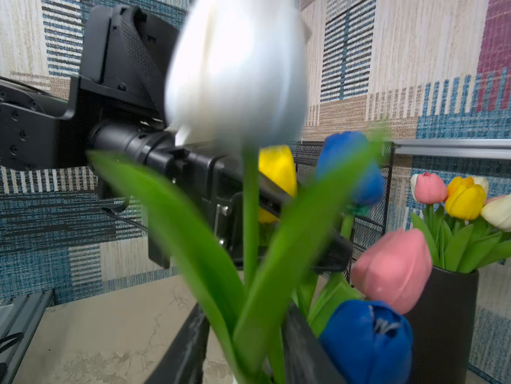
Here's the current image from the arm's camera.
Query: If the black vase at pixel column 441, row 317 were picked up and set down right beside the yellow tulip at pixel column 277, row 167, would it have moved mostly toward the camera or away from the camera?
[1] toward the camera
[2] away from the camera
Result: 1
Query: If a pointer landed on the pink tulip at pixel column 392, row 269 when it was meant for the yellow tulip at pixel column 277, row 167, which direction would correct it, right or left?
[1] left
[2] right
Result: 1
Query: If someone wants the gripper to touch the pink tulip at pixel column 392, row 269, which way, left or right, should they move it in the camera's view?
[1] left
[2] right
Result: 2
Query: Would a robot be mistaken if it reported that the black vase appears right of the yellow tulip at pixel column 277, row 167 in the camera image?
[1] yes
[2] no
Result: 2
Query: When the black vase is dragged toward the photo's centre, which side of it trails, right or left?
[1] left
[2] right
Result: 2
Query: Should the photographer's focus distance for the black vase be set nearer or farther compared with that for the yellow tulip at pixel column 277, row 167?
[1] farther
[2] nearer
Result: 1
